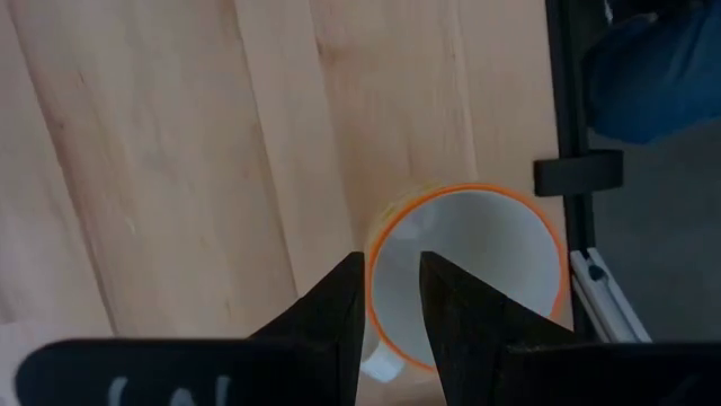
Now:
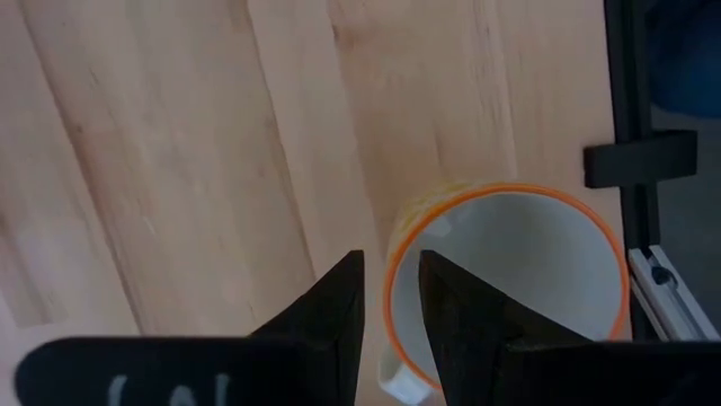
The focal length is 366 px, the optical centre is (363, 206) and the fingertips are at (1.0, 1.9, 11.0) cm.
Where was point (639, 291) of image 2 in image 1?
[578, 286]
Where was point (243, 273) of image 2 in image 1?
[223, 272]
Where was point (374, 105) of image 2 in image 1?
[352, 115]
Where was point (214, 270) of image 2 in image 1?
[194, 269]
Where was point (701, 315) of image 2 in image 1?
[627, 307]
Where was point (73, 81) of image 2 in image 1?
[59, 78]
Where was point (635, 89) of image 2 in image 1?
[575, 114]
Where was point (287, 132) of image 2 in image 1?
[271, 138]
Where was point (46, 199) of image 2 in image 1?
[21, 194]
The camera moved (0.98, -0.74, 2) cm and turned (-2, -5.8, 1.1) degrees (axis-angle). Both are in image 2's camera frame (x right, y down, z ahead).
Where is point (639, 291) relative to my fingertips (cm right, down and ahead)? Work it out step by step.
Match in image 1: (578, 286)
Lens distortion: small
With the camera's turn undone = (578, 286) rotated by (2, 5.8, -1.1) degrees = (631, 273)
Disparity in y = 273 - 291 = -18 px
Pixels from centre = 273 - 206 = 67 px
Depth = (focal length · move down - pixels from centre · move ahead) / disparity = (366 · (-0.74) - 67 · 2) / (-18) = (-270.84 - 134) / (-18) = -404.84 / (-18) = 22.5 cm
Right of the camera ≈ 17.2 cm
Down from the camera ≈ 5.3 cm
From the fingertips = (right, down, depth) - fingertips = (17.2, 5.3, 22.5) - (1.0, 1.9, 11.0) = (16.2, 3.4, 11.5) cm
Is that point where the fingertips would close? no
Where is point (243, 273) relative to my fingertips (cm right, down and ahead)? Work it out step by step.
Match in image 1: (223, 272)
Lens distortion: small
With the camera's turn undone = (223, 272) rotated by (2, 5.8, -1.1) degrees = (266, 259)
Disparity in x = 266 - 243 = 23 px
Pixels from centre = 266 - 363 = -97 px
Depth = (focal length · move right - pixels from centre · move ahead) / disparity = (366 · 0.98 - (-97) · 2) / 23 = (358.68 - (-194)) / 23 = 552.68 / 23 = 24.0 cm
Right of the camera = (x - centre x) · depth / focal length = (243 - 363) · 24.0 / 366 = -7.9 cm
Down from the camera = (y - centre y) · depth / focal length = (273 - 206) · 24.0 / 366 = 4.4 cm
From the fingertips = (right, down, depth) - fingertips = (-7.9, 4.4, 24.0) - (1.0, 1.9, 11.0) = (-8.9, 2.5, 13.0) cm
Is that point where the fingertips would close? no
